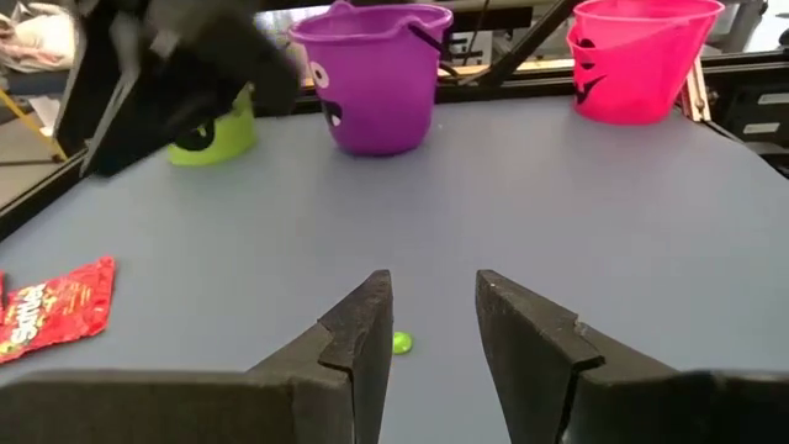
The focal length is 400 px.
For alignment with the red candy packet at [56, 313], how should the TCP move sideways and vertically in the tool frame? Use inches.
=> 9.9 left / 3.9 down
